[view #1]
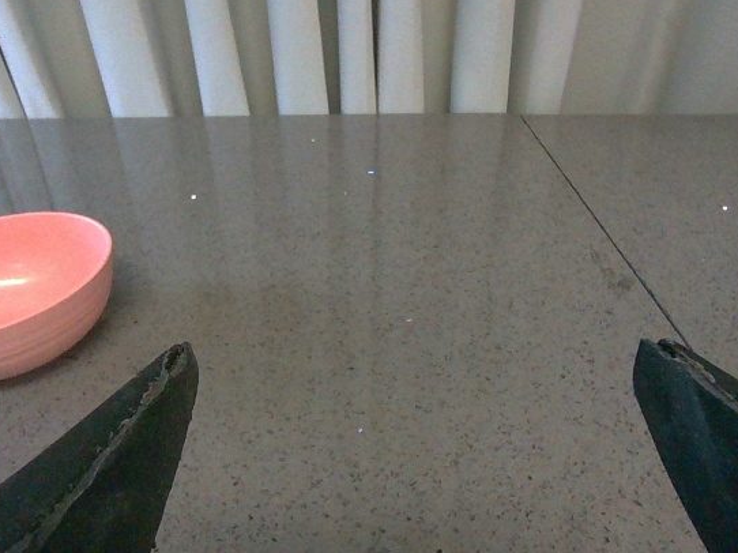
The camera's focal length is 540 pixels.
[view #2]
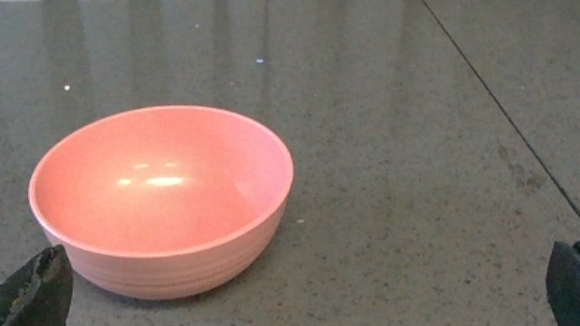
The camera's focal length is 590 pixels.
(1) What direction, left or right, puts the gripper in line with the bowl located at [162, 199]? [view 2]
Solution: Measured against the claw, the bowl located at [162, 199] lies left.
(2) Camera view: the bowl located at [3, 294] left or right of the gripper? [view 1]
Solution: To center on the bowl located at [3, 294], the arm must translate left.
